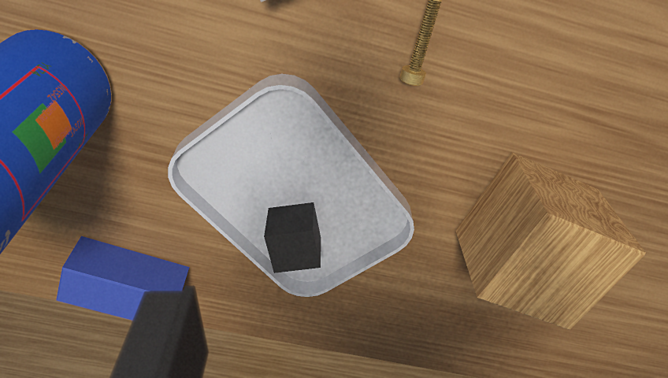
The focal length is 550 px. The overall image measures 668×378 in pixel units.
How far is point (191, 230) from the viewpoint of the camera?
31.0 cm

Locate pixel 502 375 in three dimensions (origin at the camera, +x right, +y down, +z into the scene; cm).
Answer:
(11.8, 13.1, 38.4)

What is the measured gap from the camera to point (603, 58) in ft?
0.843

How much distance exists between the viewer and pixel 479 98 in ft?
0.877

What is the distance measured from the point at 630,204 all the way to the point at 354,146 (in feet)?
0.530

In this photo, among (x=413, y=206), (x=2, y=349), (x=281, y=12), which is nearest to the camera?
(x=281, y=12)

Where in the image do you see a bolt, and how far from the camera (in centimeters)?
(422, 42), 24.4 centimeters

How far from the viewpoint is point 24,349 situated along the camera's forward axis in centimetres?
143.9

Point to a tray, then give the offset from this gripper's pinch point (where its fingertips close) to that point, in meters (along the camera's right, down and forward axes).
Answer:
[290,167], offset (-0.043, -0.034, 0.188)

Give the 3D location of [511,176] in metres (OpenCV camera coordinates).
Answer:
(0.090, -0.007, 0.276)

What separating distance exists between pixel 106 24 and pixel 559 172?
0.777ft

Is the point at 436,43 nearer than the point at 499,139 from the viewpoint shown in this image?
Yes

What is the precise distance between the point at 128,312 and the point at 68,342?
1.307m

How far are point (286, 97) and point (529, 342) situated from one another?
0.237 m

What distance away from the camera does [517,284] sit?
0.260 metres

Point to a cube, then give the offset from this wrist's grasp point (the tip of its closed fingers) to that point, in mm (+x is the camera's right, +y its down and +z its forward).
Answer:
(293, 238), offset (-41, 2, 182)

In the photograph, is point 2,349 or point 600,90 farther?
point 2,349

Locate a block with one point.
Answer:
[544, 243]

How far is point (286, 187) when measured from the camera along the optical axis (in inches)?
11.47

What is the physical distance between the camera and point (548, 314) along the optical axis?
271 millimetres

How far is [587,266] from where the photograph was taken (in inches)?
10.00
